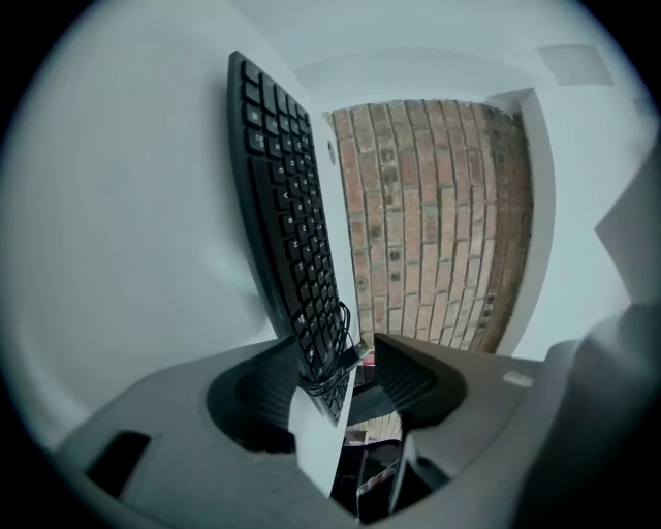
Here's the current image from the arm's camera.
> Report the depth difference of the spot at (302, 156) with respect to the spot at (232, 203).
3.7cm
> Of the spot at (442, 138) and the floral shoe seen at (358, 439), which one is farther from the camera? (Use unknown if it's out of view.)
unknown
> Where in the image do you see the keyboard, and how far from the camera (in centimeters)? (Use unknown if it's out of view.)
(284, 207), 11.7cm
> Estimate how far from the lens the spot at (477, 253) is.
46.6cm
